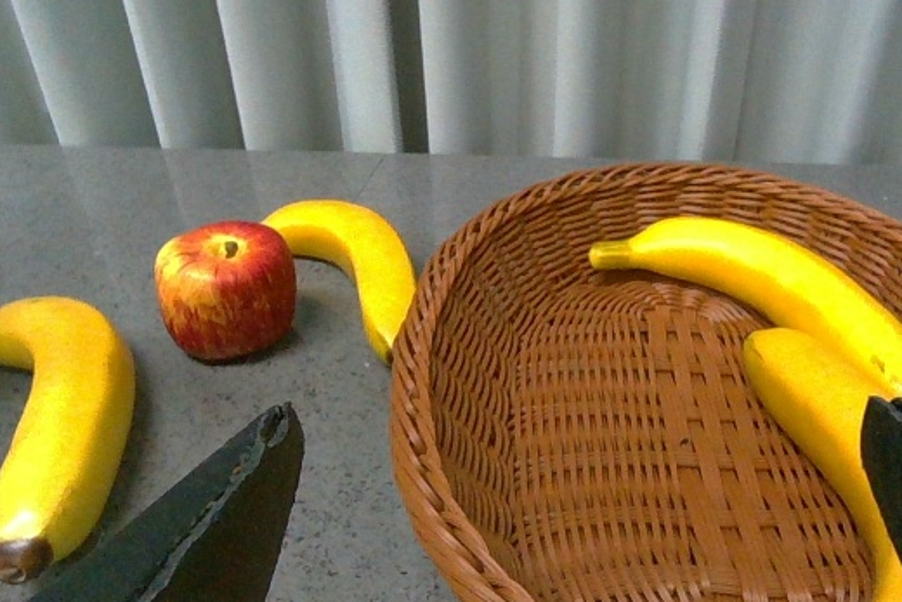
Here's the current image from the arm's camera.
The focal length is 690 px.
1. Find: distance between gripper tips and the apple at 222,273.
(1) 28 cm (2) 5 cm (3) 9 cm (4) 16 cm
(1)
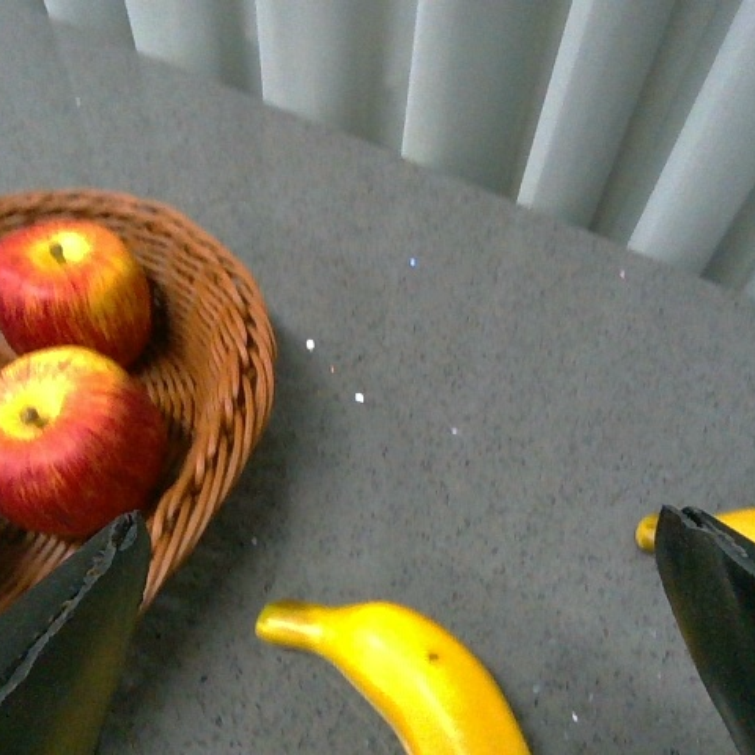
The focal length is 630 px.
2. Find: distance between gripper tips and the banana at 406,664.
(1) 13 cm (2) 9 cm
(1)
